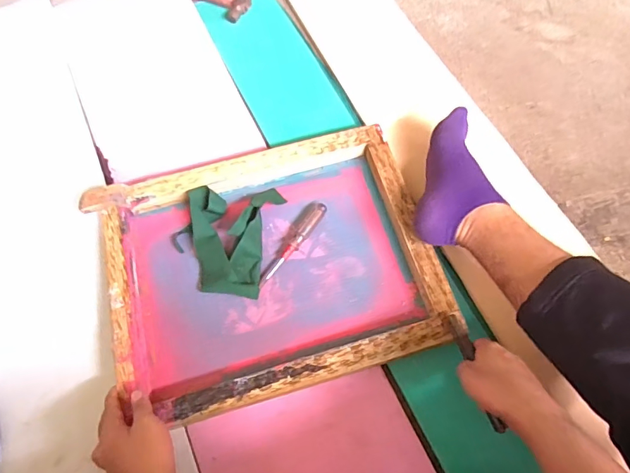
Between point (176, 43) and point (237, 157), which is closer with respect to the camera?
point (237, 157)

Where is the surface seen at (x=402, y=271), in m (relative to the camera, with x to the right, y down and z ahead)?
(0.133, 0.053, 0.666)

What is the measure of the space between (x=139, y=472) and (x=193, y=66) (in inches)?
27.04

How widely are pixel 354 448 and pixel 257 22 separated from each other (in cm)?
77.4

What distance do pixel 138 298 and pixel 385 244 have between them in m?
0.38

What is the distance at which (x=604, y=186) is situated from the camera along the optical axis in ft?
2.37

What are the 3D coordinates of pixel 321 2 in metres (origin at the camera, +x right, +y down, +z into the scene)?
(0.012, -0.485, 0.912)

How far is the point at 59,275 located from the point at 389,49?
0.70 metres

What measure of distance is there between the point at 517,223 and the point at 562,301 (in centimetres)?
12.7

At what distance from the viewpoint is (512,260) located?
548mm

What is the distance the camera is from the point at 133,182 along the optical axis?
69.0 centimetres

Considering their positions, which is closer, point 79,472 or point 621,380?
point 621,380

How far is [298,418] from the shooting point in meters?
0.58

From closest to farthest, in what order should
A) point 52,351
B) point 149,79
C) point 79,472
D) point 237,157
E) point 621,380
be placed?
point 621,380 < point 79,472 < point 52,351 < point 237,157 < point 149,79

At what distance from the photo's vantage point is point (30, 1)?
2.948 feet

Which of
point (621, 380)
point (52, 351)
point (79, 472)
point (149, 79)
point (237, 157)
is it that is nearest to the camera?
point (621, 380)

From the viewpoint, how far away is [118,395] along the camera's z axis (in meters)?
0.56

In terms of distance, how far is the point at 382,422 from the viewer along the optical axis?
574 millimetres

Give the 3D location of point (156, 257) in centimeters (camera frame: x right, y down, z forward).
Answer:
(-24.3, 3.2, 67.3)

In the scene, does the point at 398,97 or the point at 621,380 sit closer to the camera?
the point at 621,380

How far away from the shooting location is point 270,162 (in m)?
0.71

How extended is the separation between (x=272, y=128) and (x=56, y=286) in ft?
1.41

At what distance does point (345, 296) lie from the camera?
2.144 ft
